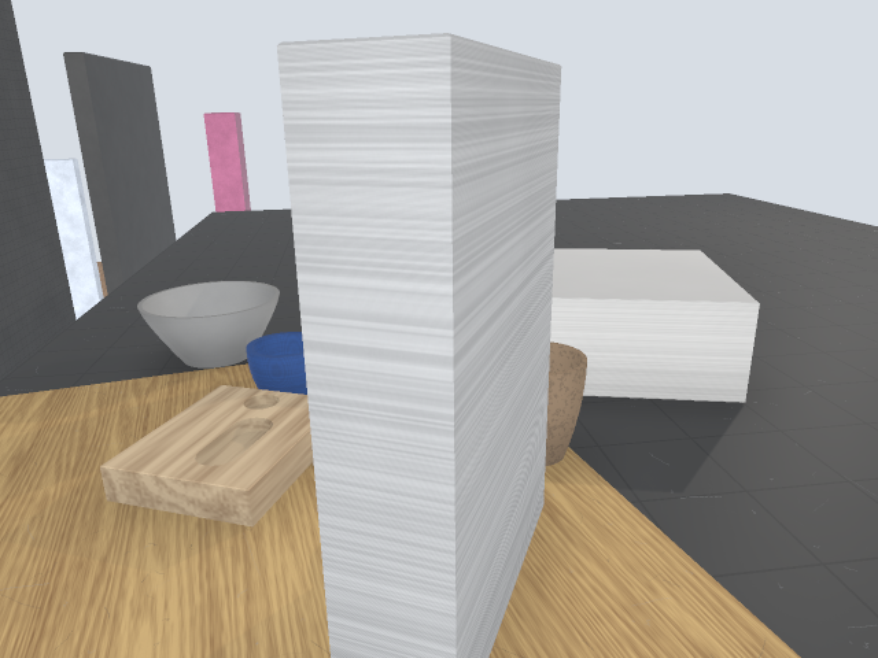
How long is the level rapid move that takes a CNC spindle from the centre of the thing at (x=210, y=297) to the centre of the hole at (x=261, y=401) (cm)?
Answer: ~16 centimetres
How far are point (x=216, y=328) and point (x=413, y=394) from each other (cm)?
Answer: ~36 centimetres
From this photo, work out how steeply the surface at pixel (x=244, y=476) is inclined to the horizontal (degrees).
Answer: ~0 deg
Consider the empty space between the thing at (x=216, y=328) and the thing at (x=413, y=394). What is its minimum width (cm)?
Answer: ~23 centimetres
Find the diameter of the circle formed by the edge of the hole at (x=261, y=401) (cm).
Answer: ~2 centimetres
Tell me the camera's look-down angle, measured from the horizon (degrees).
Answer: ~19 deg
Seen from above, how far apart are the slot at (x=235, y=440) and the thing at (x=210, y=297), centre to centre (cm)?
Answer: ~20 centimetres
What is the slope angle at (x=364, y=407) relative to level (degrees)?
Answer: ~90 deg
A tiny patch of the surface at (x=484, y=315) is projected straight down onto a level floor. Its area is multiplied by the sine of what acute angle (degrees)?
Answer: ~0 deg
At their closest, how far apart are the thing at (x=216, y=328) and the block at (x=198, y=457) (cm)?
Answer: ~7 centimetres
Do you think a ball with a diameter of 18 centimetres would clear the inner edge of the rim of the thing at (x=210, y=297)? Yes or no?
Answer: no
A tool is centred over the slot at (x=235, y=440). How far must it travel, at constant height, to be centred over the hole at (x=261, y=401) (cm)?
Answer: ~5 centimetres
